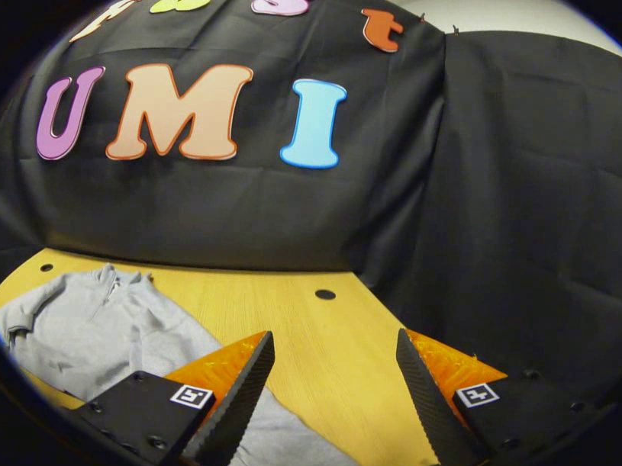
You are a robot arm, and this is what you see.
What depth does the camera see pixel 216,65 at? Roughly is fine.
Around 51 cm.

Distance between the black cloth wall at pixel 536,180 and pixel 290,353 please
Roughly is fine.
Looks like 81 cm.

The black cloth wall at pixel 536,180 is how far from the camera? Roughly is fine.
Estimated at 46 cm.

is pixel 405,408 nearer to camera compared to pixel 166,133
yes

